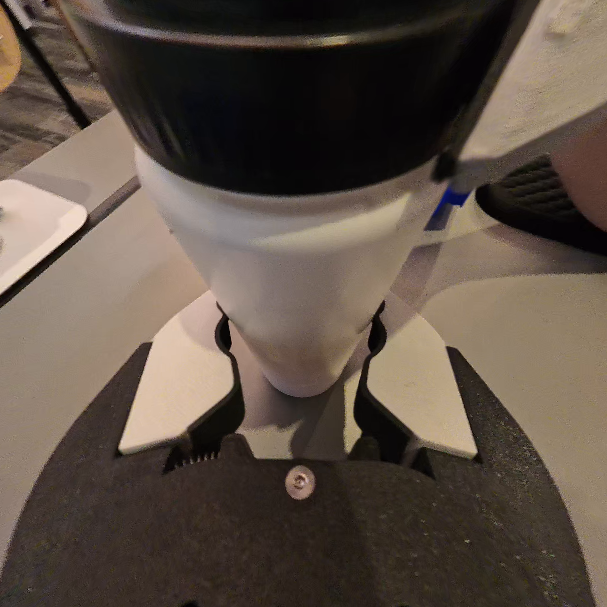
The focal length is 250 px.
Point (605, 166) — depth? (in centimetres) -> about 18.9cm
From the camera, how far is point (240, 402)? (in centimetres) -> about 7.5cm
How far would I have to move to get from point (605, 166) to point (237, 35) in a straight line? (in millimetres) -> about 293mm
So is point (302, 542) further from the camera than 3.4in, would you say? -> nope
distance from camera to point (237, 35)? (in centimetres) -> about 2.6cm
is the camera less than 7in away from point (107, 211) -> nope
